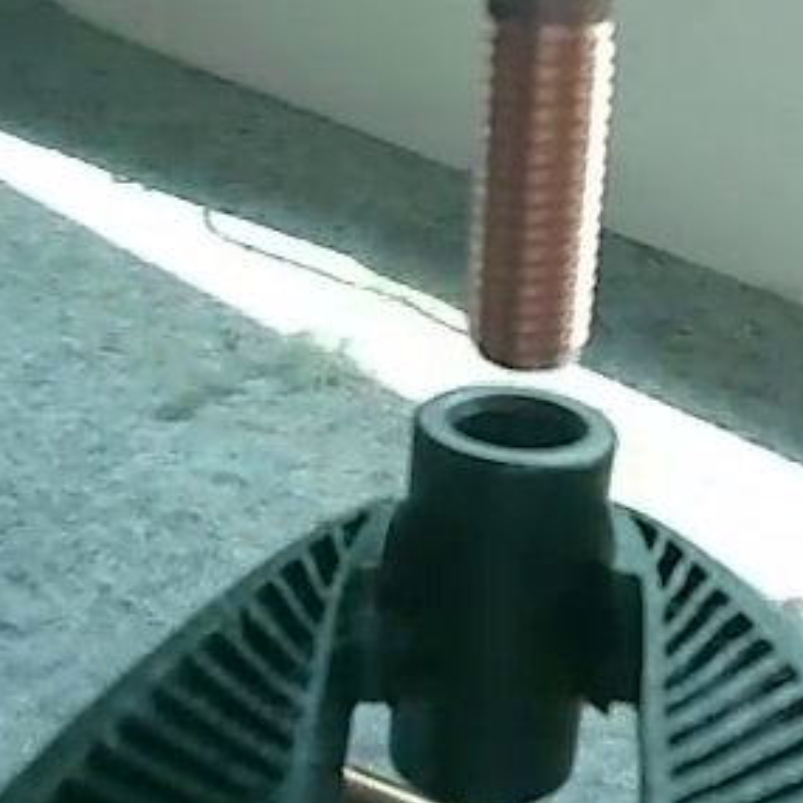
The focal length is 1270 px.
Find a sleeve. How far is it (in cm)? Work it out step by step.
Position in the image: (505, 604)
Edges: (381, 597), (615, 597)
Size in pixels = 615 - 381 = 234 px
Physical size ~ 2.2 cm
Distance from the camera = focal length * physical size / size in pixels = 1270 * 2.2 / 234 = 11.9 cm
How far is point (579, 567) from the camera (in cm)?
11.8
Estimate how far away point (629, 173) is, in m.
0.55
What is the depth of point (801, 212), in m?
0.51
